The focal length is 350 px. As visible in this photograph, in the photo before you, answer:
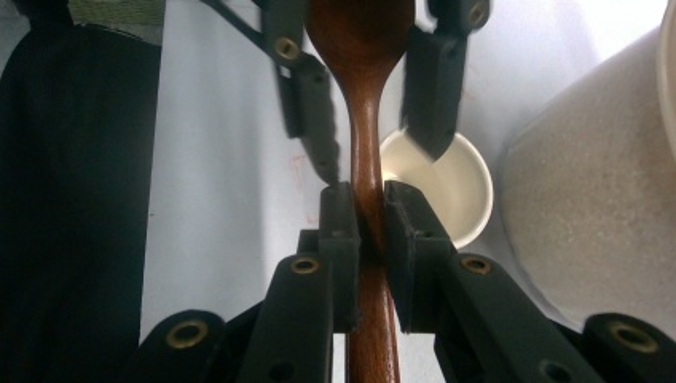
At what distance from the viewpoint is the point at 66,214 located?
0.892ft

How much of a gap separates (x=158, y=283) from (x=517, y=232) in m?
0.212

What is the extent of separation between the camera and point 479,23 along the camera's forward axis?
0.347 feet

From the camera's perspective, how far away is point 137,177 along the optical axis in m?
0.293

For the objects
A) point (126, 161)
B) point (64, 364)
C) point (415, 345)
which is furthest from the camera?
point (126, 161)

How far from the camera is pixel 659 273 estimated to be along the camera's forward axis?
0.140 meters

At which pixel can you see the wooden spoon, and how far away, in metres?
[367,130], 0.102 metres

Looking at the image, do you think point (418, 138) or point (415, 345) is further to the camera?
point (415, 345)

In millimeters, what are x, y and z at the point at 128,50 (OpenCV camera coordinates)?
(-196, -132, 323)

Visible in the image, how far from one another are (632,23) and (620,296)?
12.26 inches

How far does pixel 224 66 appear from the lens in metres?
0.232

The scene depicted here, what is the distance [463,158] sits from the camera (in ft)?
0.584

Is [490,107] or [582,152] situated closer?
[582,152]

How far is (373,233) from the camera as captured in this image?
0.094 m

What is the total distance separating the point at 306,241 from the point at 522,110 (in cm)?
25.8

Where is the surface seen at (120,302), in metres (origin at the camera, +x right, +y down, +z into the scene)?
(-0.170, 0.088, 0.270)

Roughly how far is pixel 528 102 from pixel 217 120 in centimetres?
24.0

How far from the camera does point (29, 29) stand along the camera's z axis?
29.3cm
